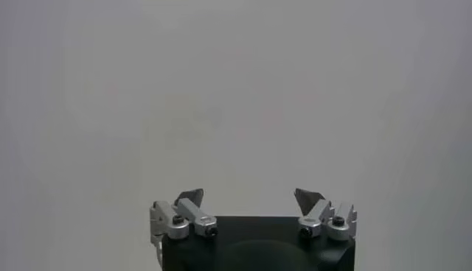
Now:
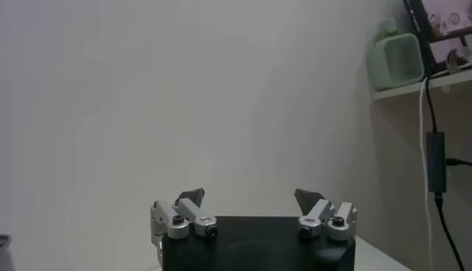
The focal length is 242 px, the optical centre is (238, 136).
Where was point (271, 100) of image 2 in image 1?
[436, 159]
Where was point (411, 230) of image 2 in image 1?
out of view
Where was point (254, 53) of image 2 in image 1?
[417, 93]
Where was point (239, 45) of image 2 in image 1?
[395, 82]
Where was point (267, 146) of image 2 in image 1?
[421, 221]
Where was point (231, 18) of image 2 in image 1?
[388, 48]
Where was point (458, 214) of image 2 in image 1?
out of view
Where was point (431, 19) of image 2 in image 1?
out of view
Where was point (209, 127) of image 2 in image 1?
[341, 183]
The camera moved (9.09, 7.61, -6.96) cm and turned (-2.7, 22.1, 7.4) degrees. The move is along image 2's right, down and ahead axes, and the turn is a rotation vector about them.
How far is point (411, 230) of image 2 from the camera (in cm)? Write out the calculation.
In image 1: out of view, so can't triangulate
Depth by eye ≈ 70.0 cm
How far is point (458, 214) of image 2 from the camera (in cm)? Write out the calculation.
In image 1: out of view, so can't triangulate
Depth by eye ≈ 74.4 cm
